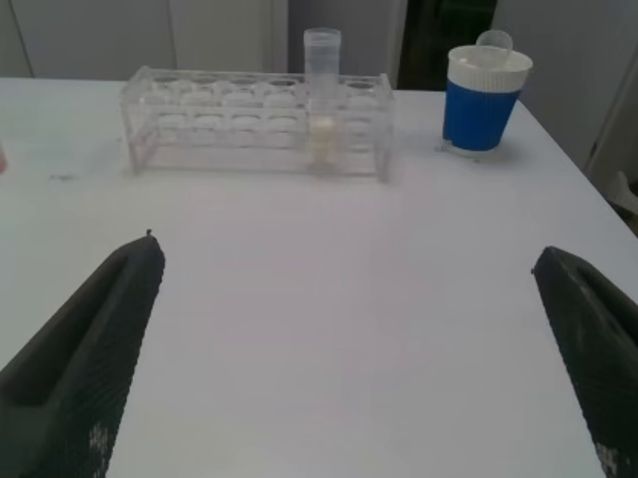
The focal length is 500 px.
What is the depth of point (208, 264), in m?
0.360
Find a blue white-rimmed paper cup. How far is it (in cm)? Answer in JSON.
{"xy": [483, 86], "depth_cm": 45.5}
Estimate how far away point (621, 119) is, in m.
1.477
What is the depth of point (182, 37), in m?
1.247
